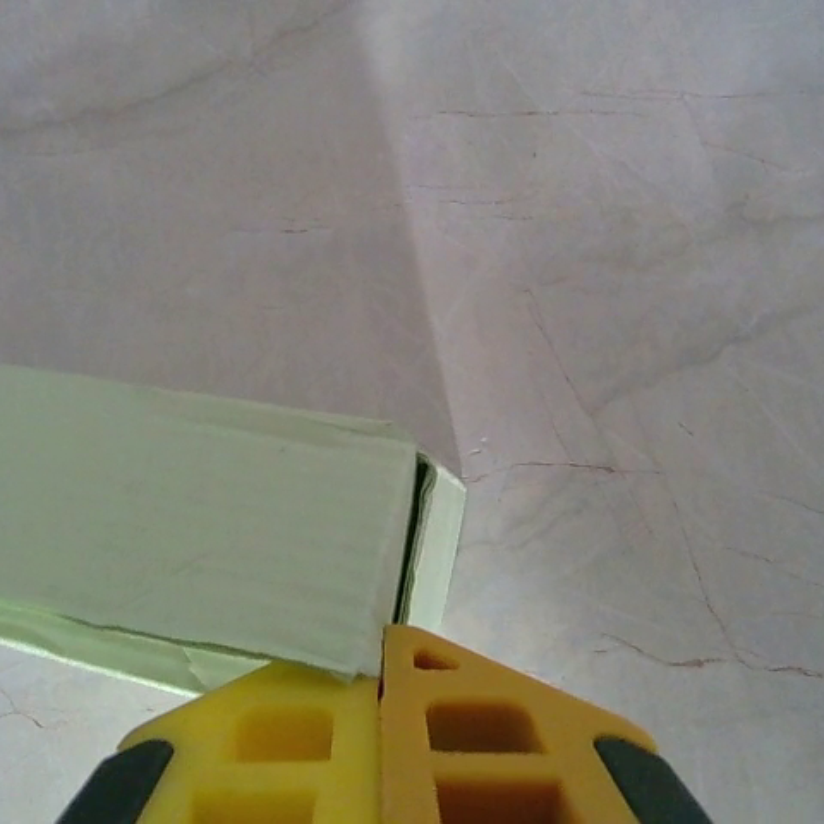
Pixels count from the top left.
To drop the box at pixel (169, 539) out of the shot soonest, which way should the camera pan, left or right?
right

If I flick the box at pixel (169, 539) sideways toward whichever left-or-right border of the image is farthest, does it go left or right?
right

